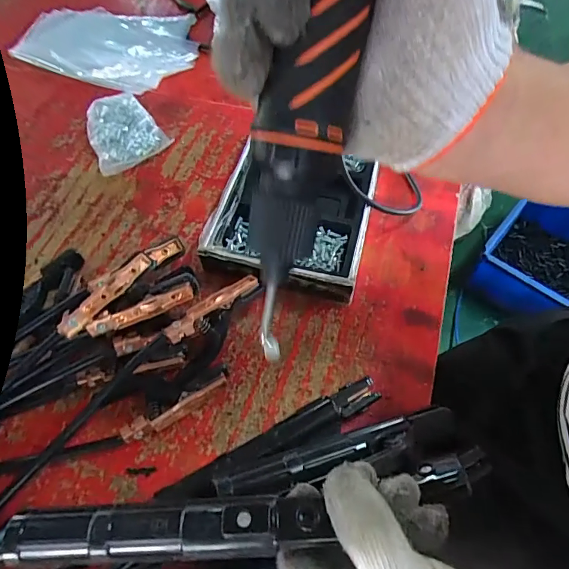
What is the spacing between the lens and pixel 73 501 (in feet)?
1.134

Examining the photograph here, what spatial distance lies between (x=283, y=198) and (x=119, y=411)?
29.1 cm

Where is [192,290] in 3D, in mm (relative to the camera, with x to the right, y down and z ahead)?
(-83, 6, 385)

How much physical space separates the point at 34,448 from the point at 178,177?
321 mm

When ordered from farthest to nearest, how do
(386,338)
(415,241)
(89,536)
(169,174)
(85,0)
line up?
(85,0), (169,174), (415,241), (386,338), (89,536)

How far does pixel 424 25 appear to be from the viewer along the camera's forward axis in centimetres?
15.8

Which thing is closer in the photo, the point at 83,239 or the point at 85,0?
the point at 83,239

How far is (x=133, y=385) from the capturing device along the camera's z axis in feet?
1.235

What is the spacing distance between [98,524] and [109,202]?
361 millimetres

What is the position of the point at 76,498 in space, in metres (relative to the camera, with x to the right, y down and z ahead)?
(-0.168, 0.172, 0.347)

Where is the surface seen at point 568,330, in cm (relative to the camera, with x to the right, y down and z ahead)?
(29.8, 4.8, 45.6)

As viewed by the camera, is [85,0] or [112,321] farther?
[85,0]

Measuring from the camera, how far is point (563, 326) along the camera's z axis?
463mm

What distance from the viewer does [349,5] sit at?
0.156m

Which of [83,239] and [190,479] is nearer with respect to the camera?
[190,479]

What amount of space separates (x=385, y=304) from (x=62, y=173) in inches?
16.42

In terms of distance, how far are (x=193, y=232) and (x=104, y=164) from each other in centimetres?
14.8

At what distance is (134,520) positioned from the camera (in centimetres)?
24.3

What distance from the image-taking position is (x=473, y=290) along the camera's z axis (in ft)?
4.054

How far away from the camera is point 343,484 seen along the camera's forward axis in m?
0.234

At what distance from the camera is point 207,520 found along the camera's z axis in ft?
0.790

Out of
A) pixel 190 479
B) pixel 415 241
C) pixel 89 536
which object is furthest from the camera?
pixel 415 241

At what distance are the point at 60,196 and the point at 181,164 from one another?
149 mm
